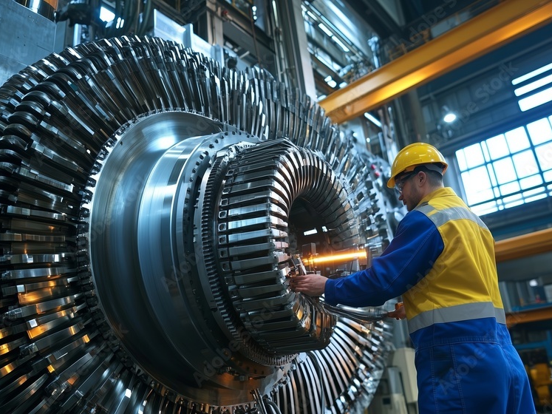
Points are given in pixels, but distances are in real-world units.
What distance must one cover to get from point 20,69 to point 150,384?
119 cm

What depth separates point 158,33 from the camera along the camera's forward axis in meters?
2.44

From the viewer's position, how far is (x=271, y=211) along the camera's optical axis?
1.45 metres

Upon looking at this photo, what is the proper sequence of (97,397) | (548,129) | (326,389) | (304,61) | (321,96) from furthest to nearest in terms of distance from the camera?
(548,129), (321,96), (304,61), (326,389), (97,397)

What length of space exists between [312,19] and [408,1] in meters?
3.61

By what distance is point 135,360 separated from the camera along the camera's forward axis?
59.4 inches

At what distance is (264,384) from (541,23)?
15.5 ft

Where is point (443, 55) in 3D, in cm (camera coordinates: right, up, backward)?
(181, 163, -525)

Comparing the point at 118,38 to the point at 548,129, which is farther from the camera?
the point at 548,129

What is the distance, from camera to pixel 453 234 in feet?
5.43

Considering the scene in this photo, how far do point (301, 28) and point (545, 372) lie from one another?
7935 mm

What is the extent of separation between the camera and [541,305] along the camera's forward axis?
35.7ft

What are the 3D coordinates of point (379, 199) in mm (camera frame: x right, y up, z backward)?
(713, 54, -3350)

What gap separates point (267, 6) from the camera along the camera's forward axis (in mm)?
4562

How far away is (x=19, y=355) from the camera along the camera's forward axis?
128 centimetres

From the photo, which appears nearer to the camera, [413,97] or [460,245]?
[460,245]

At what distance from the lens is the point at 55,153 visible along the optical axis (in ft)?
4.67

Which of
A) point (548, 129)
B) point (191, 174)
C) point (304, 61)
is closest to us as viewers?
point (191, 174)

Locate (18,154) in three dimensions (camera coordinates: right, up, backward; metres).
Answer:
(-0.73, 0.15, -1.37)

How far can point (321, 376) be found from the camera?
219cm

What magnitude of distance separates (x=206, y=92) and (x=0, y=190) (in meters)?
0.94

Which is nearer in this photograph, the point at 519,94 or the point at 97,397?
the point at 97,397

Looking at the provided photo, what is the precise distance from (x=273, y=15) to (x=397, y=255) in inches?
135
